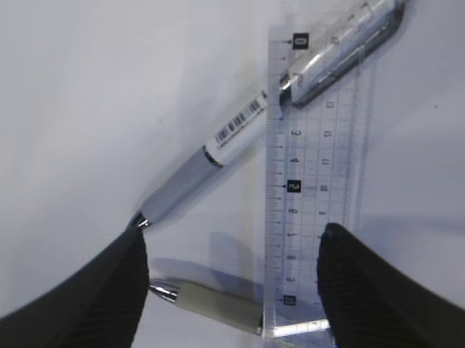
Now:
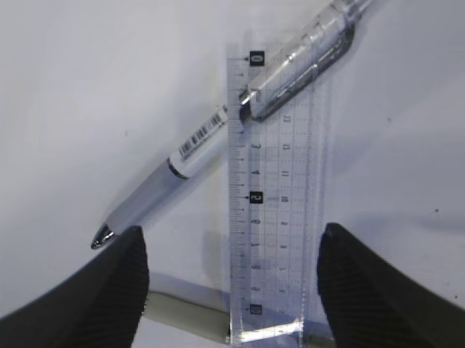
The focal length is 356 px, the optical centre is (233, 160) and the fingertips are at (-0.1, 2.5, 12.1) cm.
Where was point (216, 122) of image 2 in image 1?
[254, 108]
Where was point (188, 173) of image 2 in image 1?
[224, 161]
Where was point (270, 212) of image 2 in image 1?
[308, 202]
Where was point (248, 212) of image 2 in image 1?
[285, 201]
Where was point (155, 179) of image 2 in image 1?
[190, 167]
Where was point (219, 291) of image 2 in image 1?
[252, 281]
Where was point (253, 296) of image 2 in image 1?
[288, 286]
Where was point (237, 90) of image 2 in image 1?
[278, 74]
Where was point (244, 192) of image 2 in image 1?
[281, 181]
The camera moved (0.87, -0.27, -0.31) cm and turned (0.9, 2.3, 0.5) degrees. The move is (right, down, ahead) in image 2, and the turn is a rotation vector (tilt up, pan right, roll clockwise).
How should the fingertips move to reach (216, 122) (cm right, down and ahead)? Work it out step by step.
Same point in image 1: (254, 108)
Lens distortion: small
Without the rotation = (254, 108) rotated by (-0.9, -2.3, -0.5) degrees = (239, 114)
Disparity in x = 239 - 216 = 23 px
Pixels from centre = 239 - 233 = 6 px
Depth = (focal length · move right - pixels from centre · move ahead) / disparity = (356 · 0.87 - 6 · (-0.31)) / 23 = (309.72 - (-1.86)) / 23 = 311.58 / 23 = 13.5 cm
Right of the camera = (x - centre x) · depth / focal length = (216 - 233) · 13.5 / 356 = -0.6 cm
Down from the camera = (y - centre y) · depth / focal length = (122 - 160) · 13.5 / 356 = -1.4 cm
From the fingertips = (right, down, depth) - fingertips = (-0.6, -1.4, 13.5) - (-0.1, 2.5, 12.1) = (-0.5, -3.9, 1.4) cm
Between the fingers? no
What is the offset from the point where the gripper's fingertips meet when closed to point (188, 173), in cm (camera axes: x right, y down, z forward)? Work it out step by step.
Same point in image 1: (224, 161)
Lens distortion: small
Without the rotation = (224, 161) rotated by (-0.9, -2.3, -0.5) degrees = (210, 167)
Disparity in x = 210 - 188 = 22 px
Pixels from centre = 210 - 233 = -23 px
Depth = (focal length · move right - pixels from centre · move ahead) / disparity = (356 · 0.87 - (-23) · (-0.31)) / 22 = (309.72 - 7.13) / 22 = 302.59 / 22 = 13.8 cm
Right of the camera = (x - centre x) · depth / focal length = (188 - 233) · 13.8 / 356 = -1.7 cm
Down from the camera = (y - centre y) · depth / focal length = (173 - 160) · 13.8 / 356 = 0.5 cm
From the fingertips = (right, down, depth) - fingertips = (-1.7, 0.5, 13.8) - (-0.1, 2.5, 12.1) = (-1.6, -2.0, 1.7) cm
Between the fingers? no
